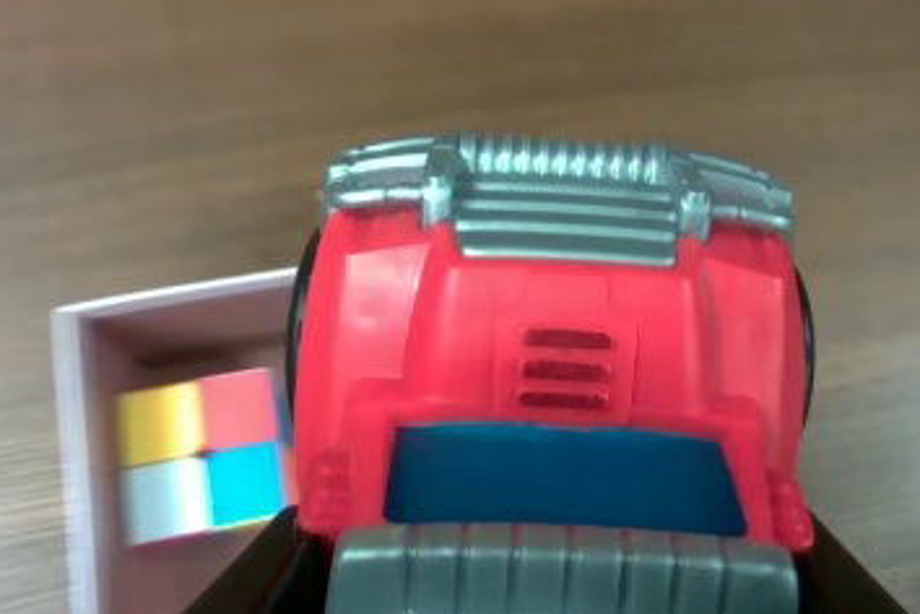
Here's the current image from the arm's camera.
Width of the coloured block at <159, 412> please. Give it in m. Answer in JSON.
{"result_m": 0.027}
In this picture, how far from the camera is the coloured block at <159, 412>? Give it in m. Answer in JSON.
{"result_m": 0.284}
